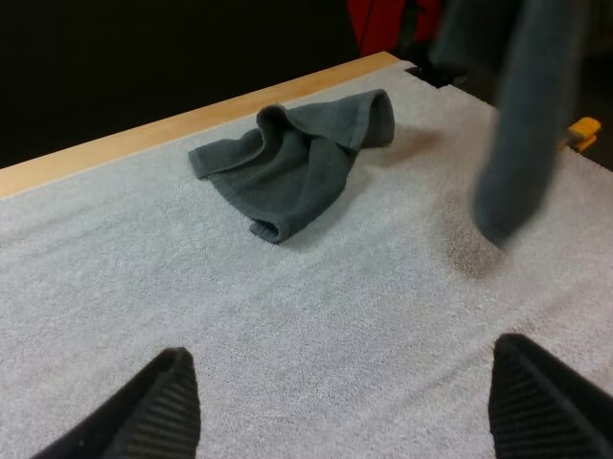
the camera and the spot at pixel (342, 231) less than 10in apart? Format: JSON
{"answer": false}
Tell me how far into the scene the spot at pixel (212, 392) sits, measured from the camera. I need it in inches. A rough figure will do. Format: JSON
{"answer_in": 18}
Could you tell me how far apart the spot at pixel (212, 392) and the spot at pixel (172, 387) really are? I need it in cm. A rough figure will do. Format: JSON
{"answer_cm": 38}
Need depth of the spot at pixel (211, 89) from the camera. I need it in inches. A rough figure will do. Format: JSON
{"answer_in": 35}
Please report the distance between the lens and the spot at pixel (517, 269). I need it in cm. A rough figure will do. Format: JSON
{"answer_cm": 56}
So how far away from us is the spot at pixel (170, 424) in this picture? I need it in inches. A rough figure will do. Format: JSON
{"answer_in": 4}
